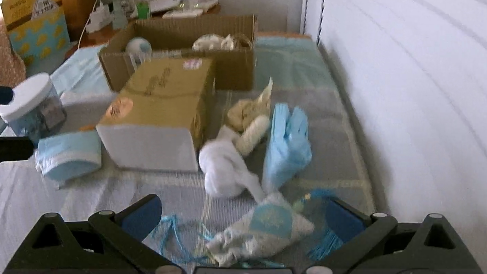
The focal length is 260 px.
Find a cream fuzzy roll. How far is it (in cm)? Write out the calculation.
Position in the image: (253, 130)
Opposite edges: (238, 151), (269, 117)
Apparent size = √((269 - 238)² + (151 - 117)²) = 46 px
True size ≈ 4.3 cm
Distance = focal length · true size / apparent size = 260 · 4.3 / 46 = 24.3 cm
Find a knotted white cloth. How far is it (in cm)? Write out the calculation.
Position in the image: (223, 168)
Opposite edges: (204, 182), (245, 162)
Apparent size = √((245 - 204)² + (182 - 162)²) = 46 px
True size ≈ 3.9 cm
Distance = focal length · true size / apparent size = 260 · 3.9 / 46 = 22.0 cm
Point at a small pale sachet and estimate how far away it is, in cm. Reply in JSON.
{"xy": [263, 230], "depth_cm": 17.1}
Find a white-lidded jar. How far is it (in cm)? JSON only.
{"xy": [30, 106], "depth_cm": 24.1}
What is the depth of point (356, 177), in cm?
23.5
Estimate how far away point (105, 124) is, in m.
0.211
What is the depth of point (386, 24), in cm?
22.0
